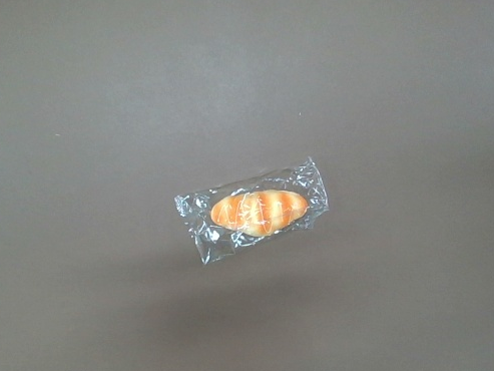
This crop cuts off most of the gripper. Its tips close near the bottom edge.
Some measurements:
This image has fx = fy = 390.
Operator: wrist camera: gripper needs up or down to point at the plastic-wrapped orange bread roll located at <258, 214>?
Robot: up
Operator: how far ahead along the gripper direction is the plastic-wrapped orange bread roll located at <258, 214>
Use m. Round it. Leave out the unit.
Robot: 0.39
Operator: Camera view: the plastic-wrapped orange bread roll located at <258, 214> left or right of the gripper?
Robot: right
